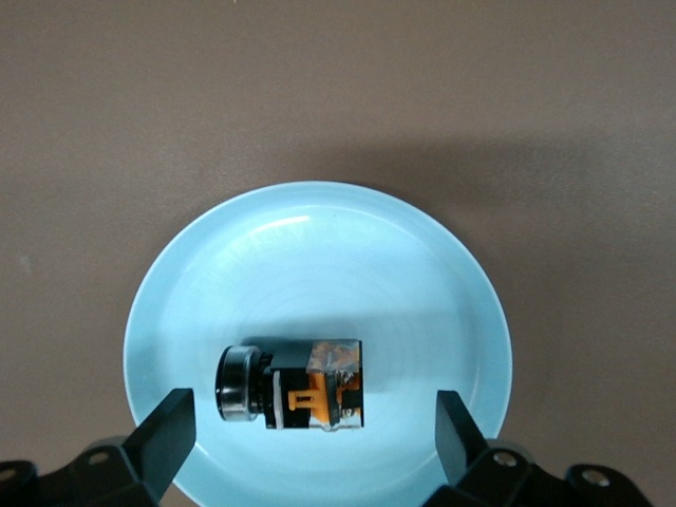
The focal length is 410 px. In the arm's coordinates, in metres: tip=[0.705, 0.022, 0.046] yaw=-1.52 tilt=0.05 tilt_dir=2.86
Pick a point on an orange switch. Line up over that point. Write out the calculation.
Orange switch: pixel (295, 385)
Spot straight below the gripper: (318, 396)
Gap right in the image: about -0.011 m
Gap up in the image: about 0.005 m
Image right, in the arm's axes = (cos(yaw), sin(yaw)) = (cos(-1.52), sin(-1.52)) = (0.051, -0.999)
Image up, in the arm's axes = (-sin(yaw), cos(yaw)) = (0.999, 0.051)
Move = gap right * image right + gap up * image up = -0.011 * (0.051, -0.999) + 0.005 * (0.999, 0.051) = (0.004, 0.011) m
Target = tip + move = (0.705, 0.022) + (0.004, 0.011) = (0.709, 0.033) m
Distance to move = sqrt(0.004^2 + 0.011^2) = 0.012 m
Lined up before moving (within 0.02 m)? 0.012 < 0.02, so yes
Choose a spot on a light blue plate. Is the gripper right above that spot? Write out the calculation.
Light blue plate: pixel (317, 211)
Spot straight below the gripper: (318, 396)
Gap right in the image: about 0.000 m
Gap up in the image: about 0.079 m
Image right, in the arm's axes = (cos(yaw), sin(yaw)) = (cos(-1.52), sin(-1.52)) = (0.051, -0.999)
Image up, in the arm's axes = (-sin(yaw), cos(yaw)) = (0.999, 0.051)
Move = gap right * image right + gap up * image up = 0.000 * (0.051, -0.999) + 0.079 * (0.999, 0.051) = (0.079, 0.004) m
Target = tip + move = (0.705, 0.022) + (0.079, 0.004) = (0.784, 0.026) m
Distance to move = sqrt(0.079^2 + 0.004^2) = 0.079 m
Lined up (within 0.02 m)? 0.079 >= 0.02, so no
